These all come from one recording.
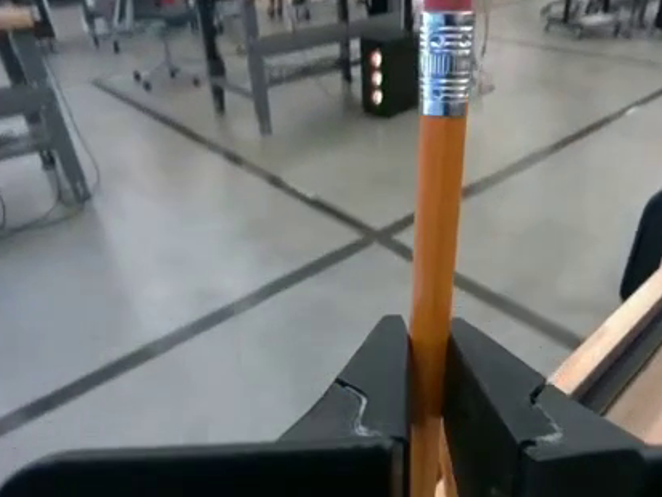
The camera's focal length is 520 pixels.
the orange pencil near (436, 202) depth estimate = 8 centimetres
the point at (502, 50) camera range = 480 centimetres
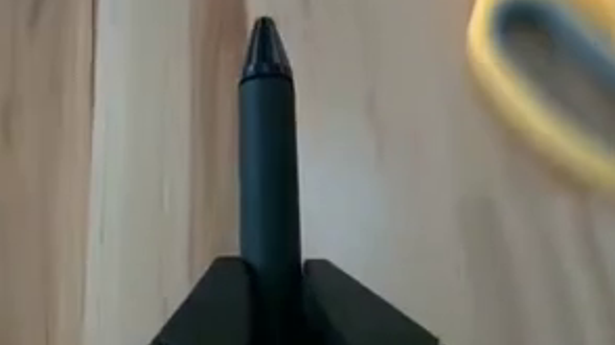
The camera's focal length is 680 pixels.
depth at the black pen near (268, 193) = 10 centimetres
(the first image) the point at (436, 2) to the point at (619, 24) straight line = 612 centimetres
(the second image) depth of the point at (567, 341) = 16 centimetres
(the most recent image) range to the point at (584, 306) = 16 centimetres
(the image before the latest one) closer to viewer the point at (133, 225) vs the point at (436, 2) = the point at (436, 2)
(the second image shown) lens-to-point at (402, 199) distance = 17 centimetres
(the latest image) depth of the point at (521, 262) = 17 centimetres
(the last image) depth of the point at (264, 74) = 11 centimetres
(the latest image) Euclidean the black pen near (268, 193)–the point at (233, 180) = 8 centimetres
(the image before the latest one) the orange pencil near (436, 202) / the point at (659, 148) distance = 333 centimetres
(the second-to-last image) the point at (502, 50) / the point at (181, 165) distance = 332 centimetres
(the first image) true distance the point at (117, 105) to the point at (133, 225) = 199 centimetres
